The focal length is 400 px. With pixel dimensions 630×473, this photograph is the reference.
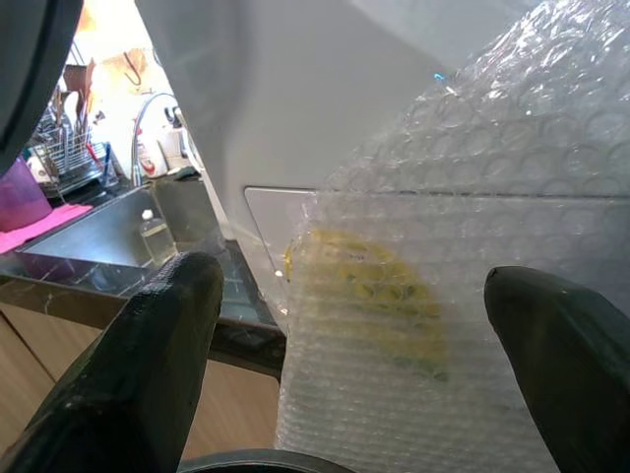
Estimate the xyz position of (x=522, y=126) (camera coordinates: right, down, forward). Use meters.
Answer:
(0.053, -0.028, 0.104)

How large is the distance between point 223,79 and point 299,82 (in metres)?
0.039

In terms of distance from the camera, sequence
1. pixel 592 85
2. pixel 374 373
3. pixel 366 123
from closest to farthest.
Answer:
pixel 592 85 < pixel 366 123 < pixel 374 373

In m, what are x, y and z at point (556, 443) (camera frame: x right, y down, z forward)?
(0.045, 0.040, 0.075)

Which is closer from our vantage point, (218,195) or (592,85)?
(592,85)

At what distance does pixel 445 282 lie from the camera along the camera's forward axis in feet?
0.449

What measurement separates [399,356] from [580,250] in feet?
0.283

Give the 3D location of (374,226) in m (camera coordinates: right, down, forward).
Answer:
(0.019, -0.003, 0.140)

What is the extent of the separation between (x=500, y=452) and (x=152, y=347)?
18.2 centimetres

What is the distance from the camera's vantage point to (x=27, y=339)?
0.861 m

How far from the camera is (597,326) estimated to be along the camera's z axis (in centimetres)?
6.6

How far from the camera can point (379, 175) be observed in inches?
5.14

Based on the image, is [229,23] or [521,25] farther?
[229,23]

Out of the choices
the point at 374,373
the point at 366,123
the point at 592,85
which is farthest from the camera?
the point at 374,373

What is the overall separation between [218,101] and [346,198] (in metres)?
0.071

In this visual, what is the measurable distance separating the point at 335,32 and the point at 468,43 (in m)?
0.040

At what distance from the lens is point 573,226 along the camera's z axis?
0.362 feet

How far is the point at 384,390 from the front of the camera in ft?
0.629

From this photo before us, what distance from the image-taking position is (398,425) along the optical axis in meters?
0.203

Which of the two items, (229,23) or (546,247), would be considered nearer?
(546,247)

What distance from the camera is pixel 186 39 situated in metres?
0.155

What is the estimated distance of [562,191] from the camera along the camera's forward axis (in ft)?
0.350

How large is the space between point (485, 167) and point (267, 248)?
110mm
